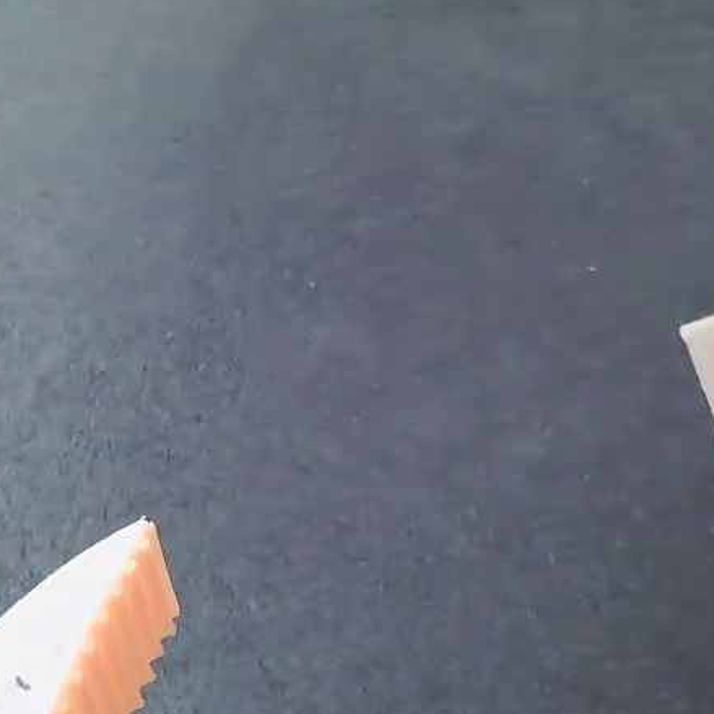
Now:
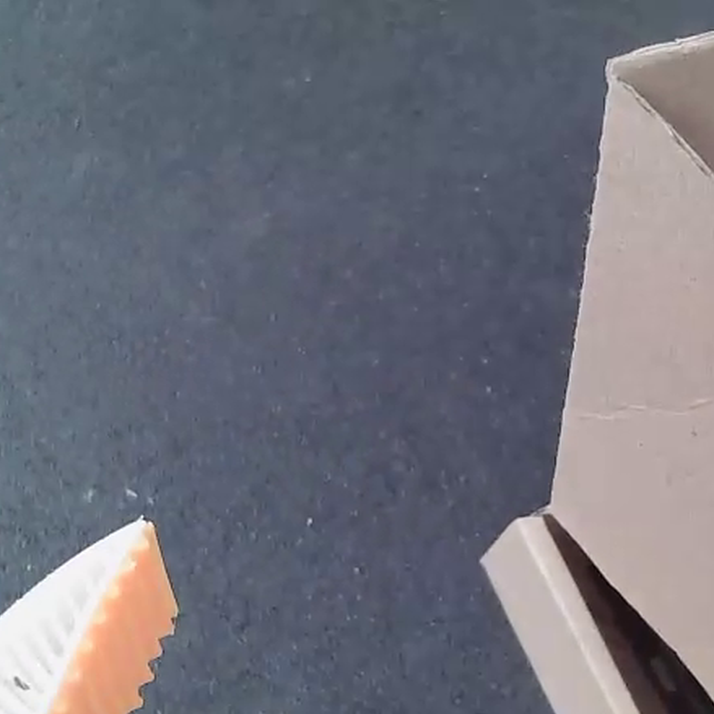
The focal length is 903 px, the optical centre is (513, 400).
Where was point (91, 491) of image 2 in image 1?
out of view
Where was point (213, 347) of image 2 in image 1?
[482, 585]
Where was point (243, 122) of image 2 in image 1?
[516, 315]
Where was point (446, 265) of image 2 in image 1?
out of view
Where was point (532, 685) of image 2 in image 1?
out of view
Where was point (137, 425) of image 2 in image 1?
[388, 662]
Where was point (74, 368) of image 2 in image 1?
[311, 586]
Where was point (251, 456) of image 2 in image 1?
[519, 710]
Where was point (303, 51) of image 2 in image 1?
[583, 232]
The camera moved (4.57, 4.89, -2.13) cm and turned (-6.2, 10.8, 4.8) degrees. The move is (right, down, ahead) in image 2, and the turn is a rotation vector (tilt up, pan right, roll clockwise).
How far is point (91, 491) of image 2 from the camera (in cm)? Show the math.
In image 1: out of view, so can't triangulate
Estimated depth ≈ 27.4 cm
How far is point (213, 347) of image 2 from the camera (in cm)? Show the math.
In image 1: (482, 585)
Lens distortion: too large to triangulate
Estimated depth ≈ 29.7 cm
